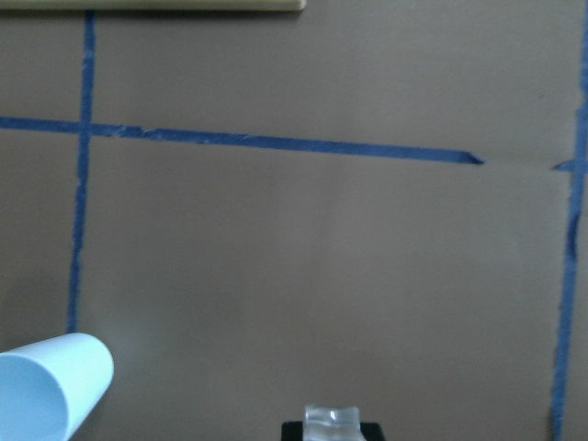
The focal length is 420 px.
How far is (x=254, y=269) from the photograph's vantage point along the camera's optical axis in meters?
0.34

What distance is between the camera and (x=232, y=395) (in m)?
0.35

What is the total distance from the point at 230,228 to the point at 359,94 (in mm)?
149

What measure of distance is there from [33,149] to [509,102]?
0.39 m

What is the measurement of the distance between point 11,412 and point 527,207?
41.6cm

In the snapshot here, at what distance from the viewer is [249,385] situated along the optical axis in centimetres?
34.6

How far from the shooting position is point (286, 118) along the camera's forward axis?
341mm

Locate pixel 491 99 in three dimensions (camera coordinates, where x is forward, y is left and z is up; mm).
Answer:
(333, -154, 94)

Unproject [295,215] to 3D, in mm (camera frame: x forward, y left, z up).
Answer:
(342, 0, 3)

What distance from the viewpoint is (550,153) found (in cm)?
33.2

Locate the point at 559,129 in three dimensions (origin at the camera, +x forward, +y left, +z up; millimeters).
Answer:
(331, -207, 70)

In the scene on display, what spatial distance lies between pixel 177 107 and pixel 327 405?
270mm

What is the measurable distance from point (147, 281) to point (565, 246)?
33.5 cm

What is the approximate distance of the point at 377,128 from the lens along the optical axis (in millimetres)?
337

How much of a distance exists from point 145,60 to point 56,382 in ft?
0.81

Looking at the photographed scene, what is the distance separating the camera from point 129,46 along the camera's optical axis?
1.133 feet

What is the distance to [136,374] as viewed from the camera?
350 millimetres

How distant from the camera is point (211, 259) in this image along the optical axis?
346 millimetres
